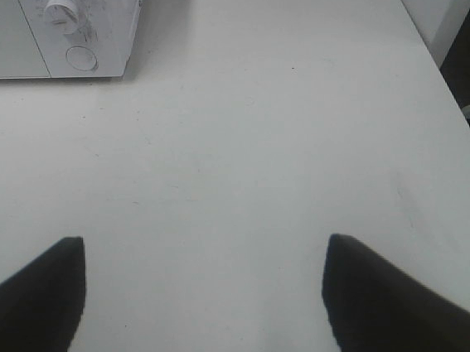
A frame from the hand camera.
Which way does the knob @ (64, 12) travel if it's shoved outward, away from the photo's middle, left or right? Left.
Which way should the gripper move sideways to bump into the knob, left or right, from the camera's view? Left.
